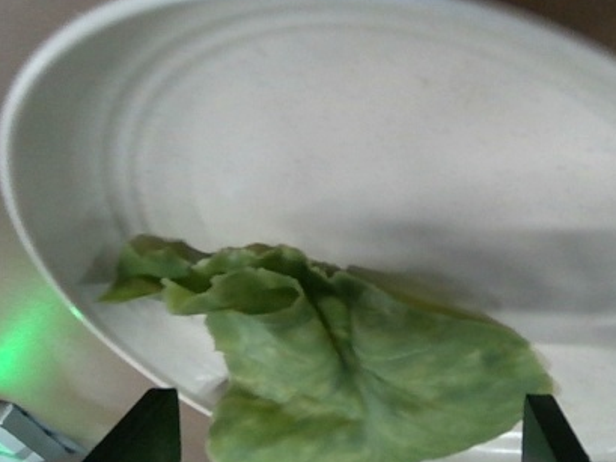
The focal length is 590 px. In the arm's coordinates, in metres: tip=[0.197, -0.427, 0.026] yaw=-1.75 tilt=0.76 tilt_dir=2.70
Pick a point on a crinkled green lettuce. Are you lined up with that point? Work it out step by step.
Crinkled green lettuce: at (339, 360)
Spot straight below the gripper: (367, 367)
Error right in the image ≈ -0.009 m
Error up in the image ≈ 0.000 m
Image right, in the arm's axes = (cos(yaw), sin(yaw)) = (cos(-1.75), sin(-1.75)) = (-0.178, -0.984)
Image up, in the arm's axes = (-sin(yaw), cos(yaw)) = (0.984, -0.178)
Move = error right · image right + error up · image up = -0.009 · (-0.178, -0.984) + 0.000 · (0.984, -0.178) = (0.002, 0.009) m
Target = tip + move = (0.197, -0.427) + (0.002, 0.009) = (0.199, -0.418) m
Distance to move = √(0.002² + 0.009²) = 0.009 m
Lined up (within 0.02 m)? 0.009 < 0.02, so yes
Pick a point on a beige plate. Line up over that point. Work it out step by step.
Beige plate: at (580, 179)
Spot straight below the gripper: (367, 367)
Error right in the image ≈ 0.045 m
Error up in the image ≈ 0.078 m
Image right, in the arm's axes = (cos(yaw), sin(yaw)) = (cos(-1.75), sin(-1.75)) = (-0.178, -0.984)
Image up, in the arm's axes = (-sin(yaw), cos(yaw)) = (0.984, -0.178)
Move = error right · image right + error up · image up = 0.045 · (-0.178, -0.984) + 0.078 · (0.984, -0.178) = (0.069, -0.058) m
Target = tip + move = (0.197, -0.427) + (0.069, -0.058) = (0.266, -0.485) m
Distance to move = √(0.069² + (-0.058)²) = 0.090 m
Lined up before the move (within 0.02 m)? 0.090 ≥ 0.02, so no
